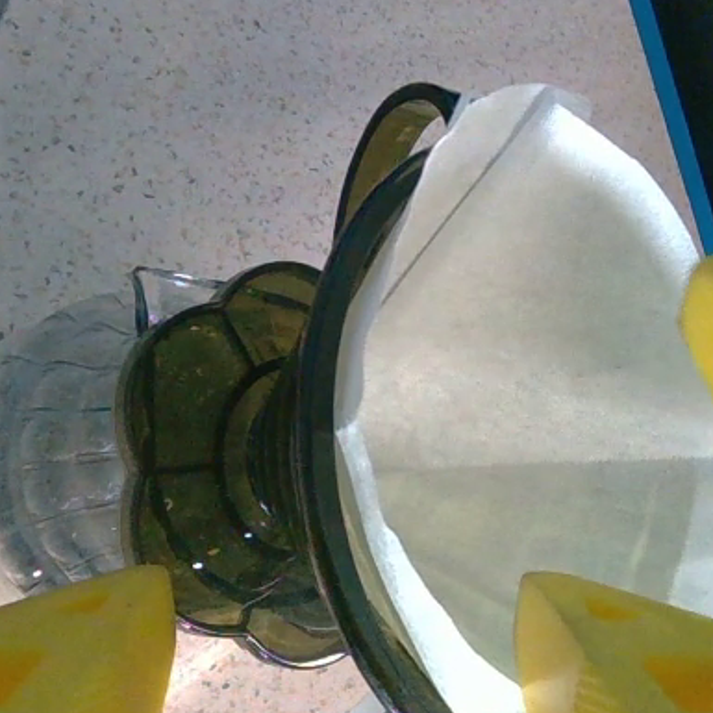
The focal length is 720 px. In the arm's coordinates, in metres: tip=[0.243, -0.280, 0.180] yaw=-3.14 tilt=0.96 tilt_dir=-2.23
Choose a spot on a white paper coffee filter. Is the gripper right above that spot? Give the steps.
White paper coffee filter: at (589, 450)
Spot straight below the gripper: (343, 608)
Gap right in the image ≈ 0.063 m
Gap up in the image ≈ 0.024 m
Image right, in the arm's axes = (cos(yaw), sin(yaw)) = (cos(-3.14), sin(-3.14)) = (-1.000, -0.002)
Image up, in the arm's axes = (-sin(yaw), cos(yaw)) = (0.002, -1.000)
Move = gap right × image right + gap up × image up = 0.063 × (-1.000, -0.002) + 0.024 × (0.002, -1.000) = (-0.063, -0.024) m
Goal = tip + move = (0.243, -0.280) + (-0.063, -0.024) = (0.180, -0.304) m
Distance to move = √((-0.063)² + (-0.024)²) = 0.067 m
Lined up (within 0.02 m)? 0.067 ≥ 0.02, so no
